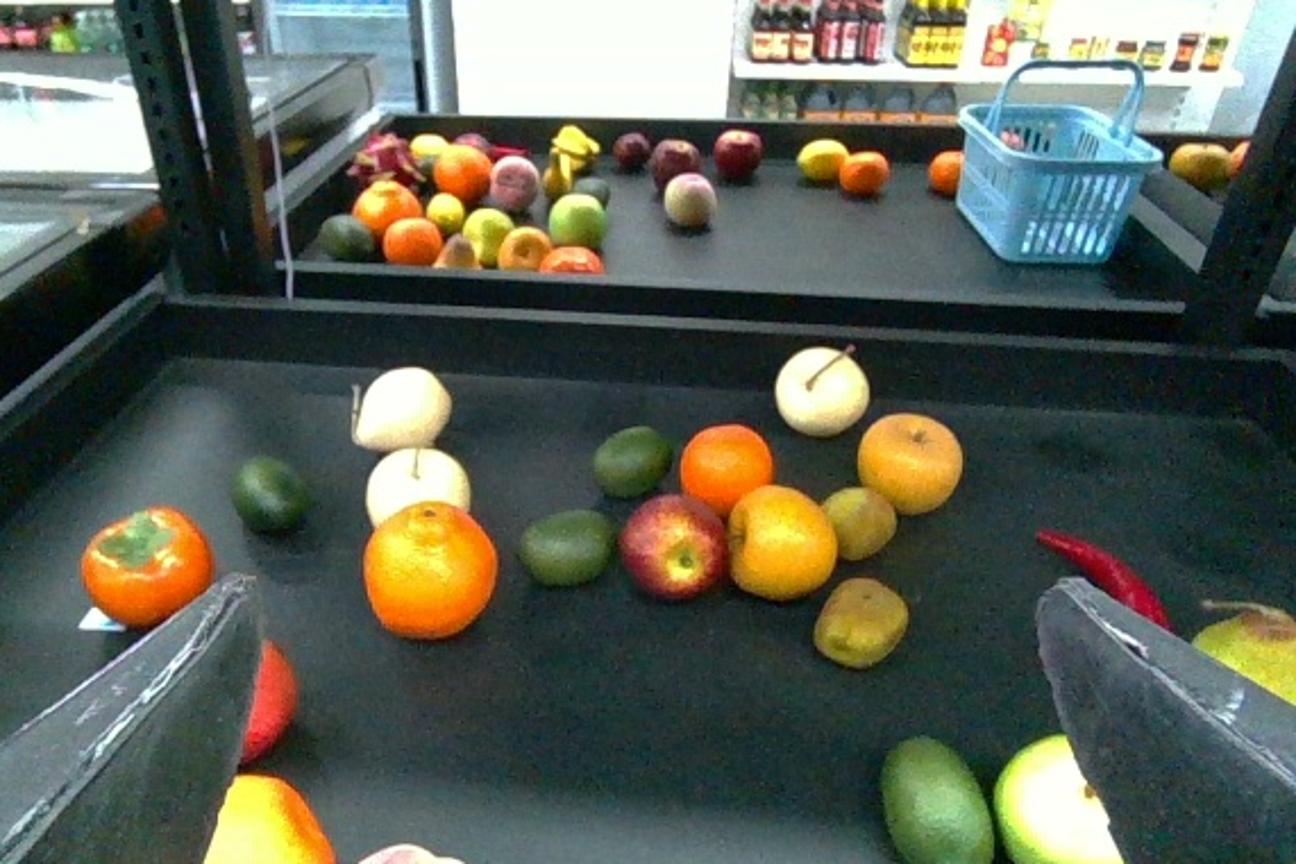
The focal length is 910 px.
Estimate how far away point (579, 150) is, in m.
1.787
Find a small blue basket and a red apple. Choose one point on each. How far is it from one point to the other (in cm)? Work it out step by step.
Small blue basket: pixel (1052, 202), depth ≈ 135.6 cm
Red apple: pixel (672, 538), depth ≈ 66.7 cm
Difference across the image ≈ 76.9 cm
Depth difference = 135.6 - 66.7 = 68.9 cm
Straight-line distance = sqrt(difference across the image^2 + depth difference^2) = sqrt(76.9^2 + 68.9^2) = 103.3 cm
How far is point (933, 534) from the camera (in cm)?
76.2
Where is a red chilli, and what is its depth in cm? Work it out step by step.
Location: (1101, 565)
Opposite edges: (1054, 531), (1168, 617)
Size in the image = sqrt((1168 - 1054)^2 + (617 - 531)^2) = 143 px
True size ≈ 10.9 cm
Depth = focal length * true size / size in the image = 910 * 10.9 / 143 = 69.4 cm
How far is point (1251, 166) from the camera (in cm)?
87.7
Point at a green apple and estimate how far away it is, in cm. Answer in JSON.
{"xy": [1036, 822], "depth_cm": 49.1}
